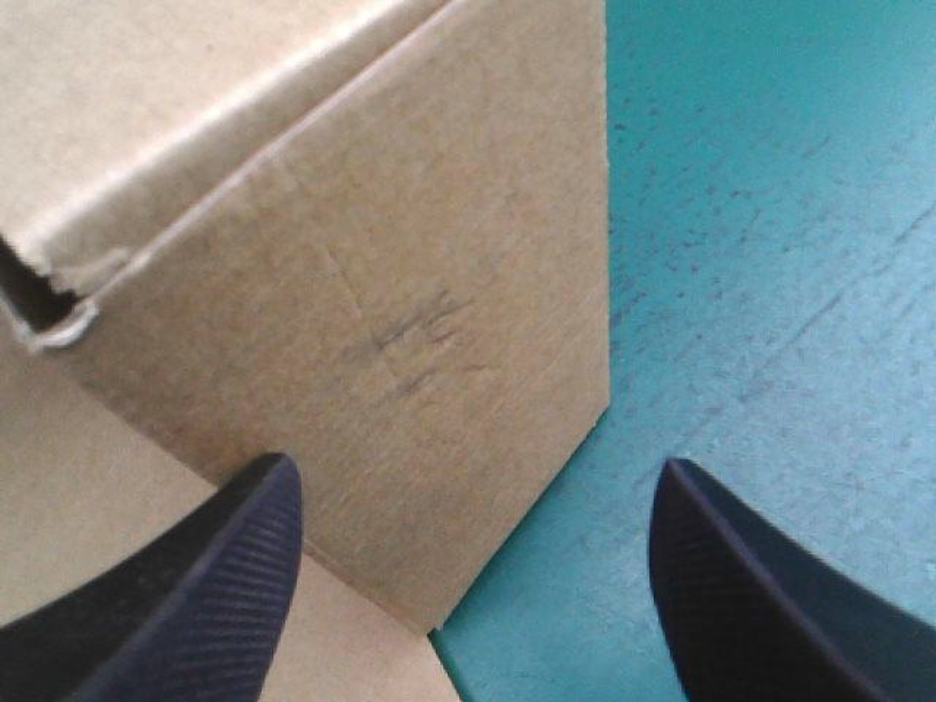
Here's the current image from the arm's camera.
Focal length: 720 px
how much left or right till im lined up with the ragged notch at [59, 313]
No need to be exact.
5cm left, more or less.
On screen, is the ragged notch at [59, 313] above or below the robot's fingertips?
In the image, the ragged notch at [59, 313] is above the robot's fingertips.
